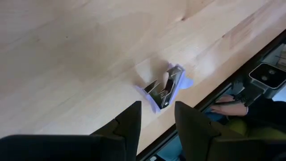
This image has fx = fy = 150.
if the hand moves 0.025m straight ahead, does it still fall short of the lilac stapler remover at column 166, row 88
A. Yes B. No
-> A
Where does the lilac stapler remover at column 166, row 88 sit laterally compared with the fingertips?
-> right by 12mm
